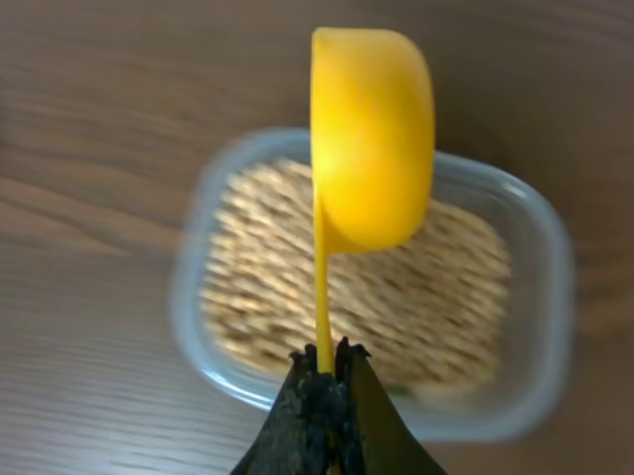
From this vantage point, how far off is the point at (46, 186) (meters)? 0.253 meters
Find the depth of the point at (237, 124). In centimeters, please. 26.7 centimeters
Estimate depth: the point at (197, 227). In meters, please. 0.179 meters
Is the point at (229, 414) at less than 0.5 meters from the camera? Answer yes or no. Yes
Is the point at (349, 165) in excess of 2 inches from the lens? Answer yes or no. Yes
